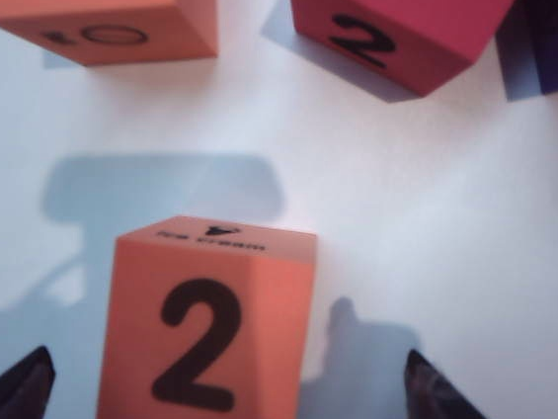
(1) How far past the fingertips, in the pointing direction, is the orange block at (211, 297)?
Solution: 0.7 in
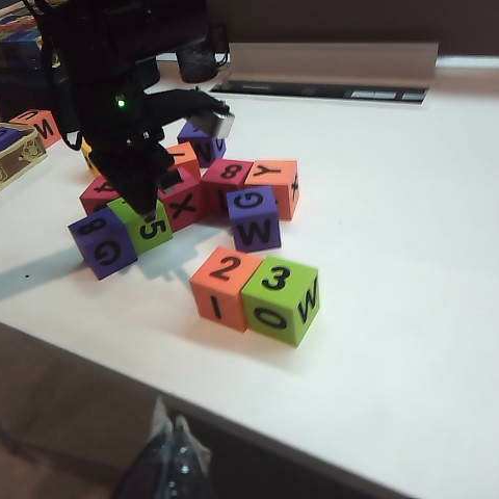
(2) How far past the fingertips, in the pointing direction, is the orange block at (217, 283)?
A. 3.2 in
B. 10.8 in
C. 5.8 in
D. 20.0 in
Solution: B.
